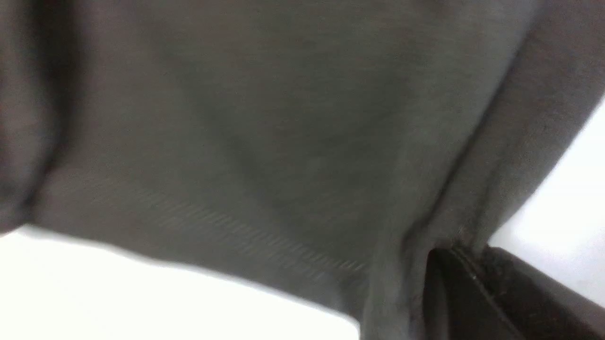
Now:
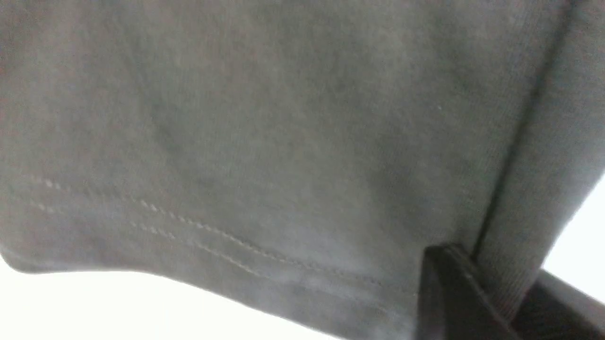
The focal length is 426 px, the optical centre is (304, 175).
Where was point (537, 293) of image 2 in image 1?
on the gripper
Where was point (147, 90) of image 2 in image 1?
[216, 134]
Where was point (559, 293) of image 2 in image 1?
on the gripper
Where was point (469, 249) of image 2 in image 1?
moved
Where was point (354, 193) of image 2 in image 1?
[396, 214]
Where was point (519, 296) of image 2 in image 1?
on the gripper
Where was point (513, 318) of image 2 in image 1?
on the gripper
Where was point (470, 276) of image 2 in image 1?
on the gripper
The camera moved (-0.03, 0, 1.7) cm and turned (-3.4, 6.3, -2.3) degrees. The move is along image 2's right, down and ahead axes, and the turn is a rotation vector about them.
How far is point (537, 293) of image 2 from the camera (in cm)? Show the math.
Match in image 1: it moves with the camera, so can't triangulate
Depth by eye ≈ 9.3 cm
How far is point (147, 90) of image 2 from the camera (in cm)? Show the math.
Match in image 1: (216, 134)
Lens distortion: small
With the camera's turn undone = (216, 134) rotated by (3.4, -6.3, 2.3) degrees = (167, 102)
Parallax in x = 167 - 147 = 20 px
Pixels from centre = 167 - 304 = -137 px
Depth = (focal length · move right - pixels from centre · move ahead) / parallax = (426 · (-0.03) - (-137) · 1.7) / 20 = (-12.78 - (-232.9)) / 20 = 220.12 / 20 = 11.0 cm
